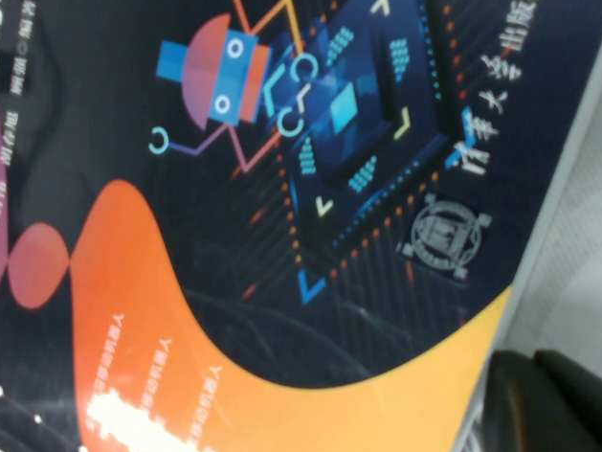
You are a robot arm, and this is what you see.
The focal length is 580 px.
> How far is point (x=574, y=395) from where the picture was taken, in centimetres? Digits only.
9.6
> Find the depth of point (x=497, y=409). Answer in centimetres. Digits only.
11.1
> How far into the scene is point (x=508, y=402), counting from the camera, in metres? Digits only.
0.102
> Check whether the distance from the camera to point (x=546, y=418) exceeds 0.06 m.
Yes.
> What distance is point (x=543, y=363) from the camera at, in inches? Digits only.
4.2
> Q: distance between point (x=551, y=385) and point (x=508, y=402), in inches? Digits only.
0.3
